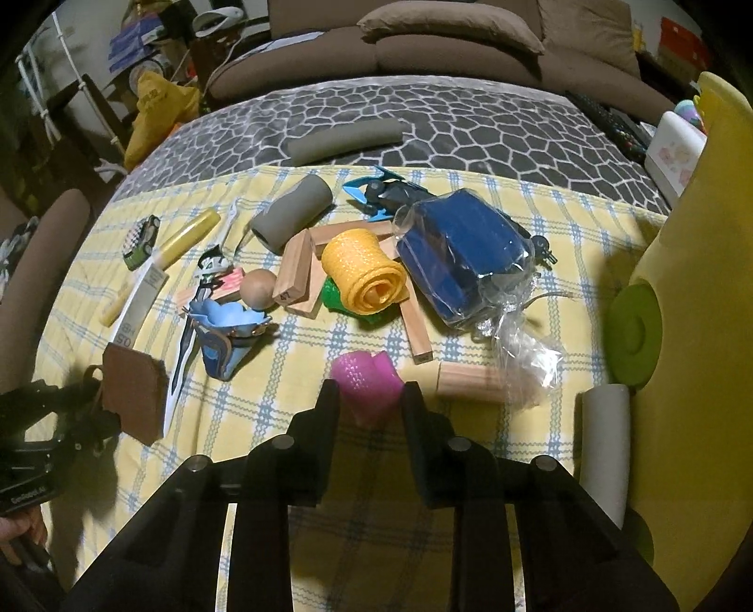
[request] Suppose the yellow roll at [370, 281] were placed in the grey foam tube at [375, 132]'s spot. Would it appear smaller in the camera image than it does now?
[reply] yes
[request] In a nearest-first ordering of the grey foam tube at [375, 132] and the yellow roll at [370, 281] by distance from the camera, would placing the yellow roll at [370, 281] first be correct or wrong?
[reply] correct
